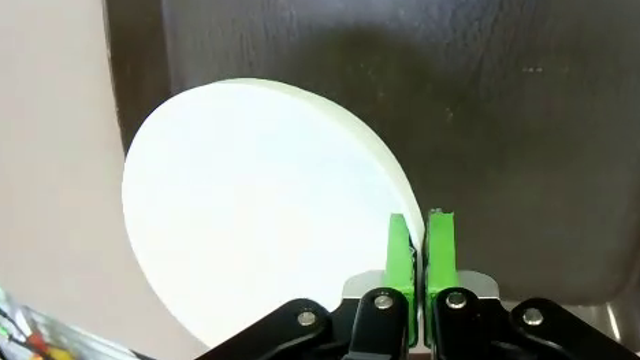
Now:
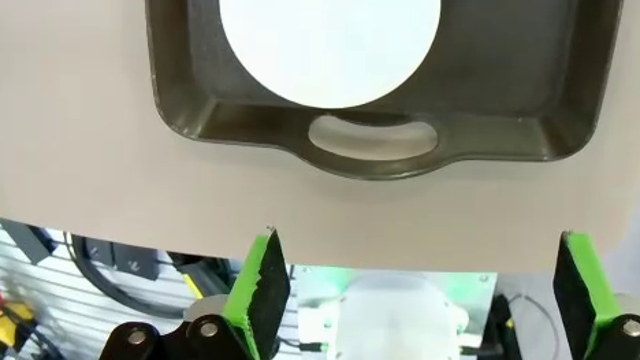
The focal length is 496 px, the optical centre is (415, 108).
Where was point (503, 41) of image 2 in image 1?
[567, 225]
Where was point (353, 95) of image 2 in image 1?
hidden
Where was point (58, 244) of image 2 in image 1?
hidden
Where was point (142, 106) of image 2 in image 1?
hidden
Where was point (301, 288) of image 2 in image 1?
out of view
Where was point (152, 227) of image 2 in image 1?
[170, 351]
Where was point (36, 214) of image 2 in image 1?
[57, 311]
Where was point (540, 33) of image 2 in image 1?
[616, 215]
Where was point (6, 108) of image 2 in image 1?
[16, 215]
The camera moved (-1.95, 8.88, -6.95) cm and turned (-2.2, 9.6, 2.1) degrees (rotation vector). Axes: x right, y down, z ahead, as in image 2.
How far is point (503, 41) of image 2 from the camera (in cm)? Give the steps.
Match in image 1: (567, 225)
Lens distortion: too large to triangulate
Depth ≈ 31.2 cm
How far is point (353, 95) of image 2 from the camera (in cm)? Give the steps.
Match in image 1: hidden, so can't triangulate
Depth ≈ 26.4 cm
